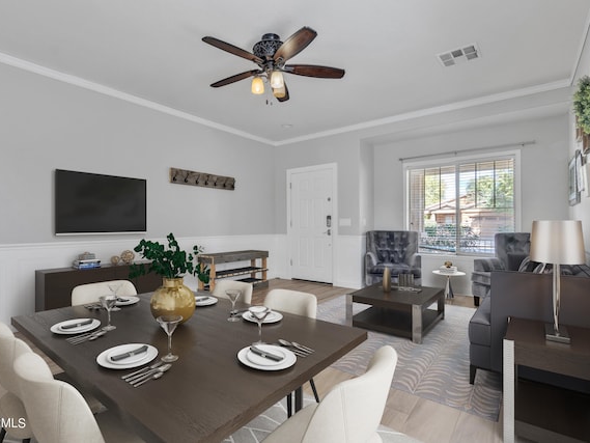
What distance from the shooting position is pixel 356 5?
2541 millimetres

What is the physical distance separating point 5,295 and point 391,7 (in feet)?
14.5

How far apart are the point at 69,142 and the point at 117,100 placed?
834mm

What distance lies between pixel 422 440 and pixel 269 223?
4940 mm

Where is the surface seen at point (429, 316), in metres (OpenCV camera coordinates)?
(1.45, 1.03, 3.58)

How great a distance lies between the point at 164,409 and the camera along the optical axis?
0.83m

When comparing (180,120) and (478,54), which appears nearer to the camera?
(478,54)

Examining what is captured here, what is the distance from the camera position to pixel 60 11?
253cm

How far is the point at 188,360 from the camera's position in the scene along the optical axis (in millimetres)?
1120

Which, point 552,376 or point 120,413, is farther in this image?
point 552,376

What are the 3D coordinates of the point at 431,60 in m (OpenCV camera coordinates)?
(1.41, -1.67, 3.43)

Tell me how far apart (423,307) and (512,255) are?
68.3 inches

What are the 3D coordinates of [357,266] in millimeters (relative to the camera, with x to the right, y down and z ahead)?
(1039, 752, 5537)

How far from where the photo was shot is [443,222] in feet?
17.8

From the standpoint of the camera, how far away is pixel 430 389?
2.27 meters

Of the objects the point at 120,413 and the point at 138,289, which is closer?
the point at 120,413

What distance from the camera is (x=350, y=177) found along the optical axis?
222 inches

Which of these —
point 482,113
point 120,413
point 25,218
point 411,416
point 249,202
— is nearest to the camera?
point 120,413

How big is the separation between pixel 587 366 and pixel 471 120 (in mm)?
3903

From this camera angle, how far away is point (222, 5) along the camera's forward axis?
250cm

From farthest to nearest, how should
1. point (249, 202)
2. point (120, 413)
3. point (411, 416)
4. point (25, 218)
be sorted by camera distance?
1. point (249, 202)
2. point (25, 218)
3. point (411, 416)
4. point (120, 413)

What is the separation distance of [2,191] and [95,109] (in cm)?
136

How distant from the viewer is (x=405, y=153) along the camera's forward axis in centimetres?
572
